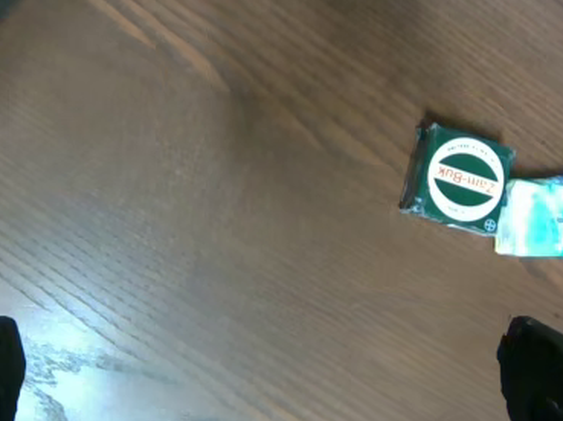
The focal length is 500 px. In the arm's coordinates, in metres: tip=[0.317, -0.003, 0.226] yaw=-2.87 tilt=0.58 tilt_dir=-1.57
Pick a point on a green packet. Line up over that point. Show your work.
Green packet: pixel (461, 163)
Spot straight below the gripper: (192, 258)
Gap right in the image ≈ 0.175 m
Gap up in the image ≈ 0.064 m
Image right, in the arm's axes = (cos(yaw), sin(yaw)) = (cos(-2.87), sin(-2.87)) = (-0.963, -0.268)
Image up, in the arm's axes = (-sin(yaw), cos(yaw)) = (0.268, -0.963)
Move = gap right × image right + gap up × image up = 0.175 × (-0.963, -0.268) + 0.064 × (0.268, -0.963) = (-0.151, -0.109) m
Goal = tip + move = (0.317, -0.003) + (-0.151, -0.109) = (0.166, -0.112) m
Length of the move = √((-0.151)² + (-0.109)²) = 0.186 m
Lined up before the move (within 0.02 m)? 0.186 ≥ 0.02, so no
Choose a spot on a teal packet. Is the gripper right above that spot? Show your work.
Teal packet: pixel (553, 224)
Spot straight below the gripper: (192, 258)
Gap right in the image ≈ 0.238 m
Gap up in the image ≈ 0.024 m
Image right, in the arm's axes = (cos(yaw), sin(yaw)) = (cos(-2.87), sin(-2.87)) = (-0.963, -0.268)
Image up, in the arm's axes = (-sin(yaw), cos(yaw)) = (0.268, -0.963)
Move = gap right × image right + gap up × image up = 0.238 × (-0.963, -0.268) + 0.024 × (0.268, -0.963) = (-0.223, -0.087) m
Goal = tip + move = (0.317, -0.003) + (-0.223, -0.087) = (0.094, -0.090) m
Length of the move = √((-0.223)² + (-0.087)²) = 0.239 m
Lined up (within 0.02 m)? 0.239 ≥ 0.02, so no
